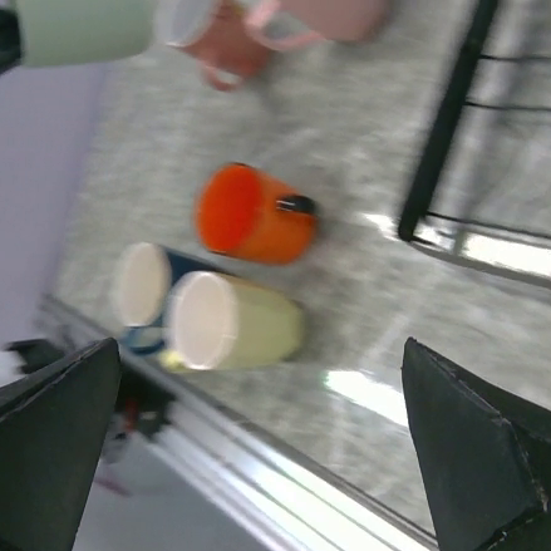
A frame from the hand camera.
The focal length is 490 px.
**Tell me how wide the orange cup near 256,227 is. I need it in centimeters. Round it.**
8 cm

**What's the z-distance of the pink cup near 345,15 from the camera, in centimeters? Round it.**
45 cm

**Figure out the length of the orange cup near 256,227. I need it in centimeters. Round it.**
11 cm

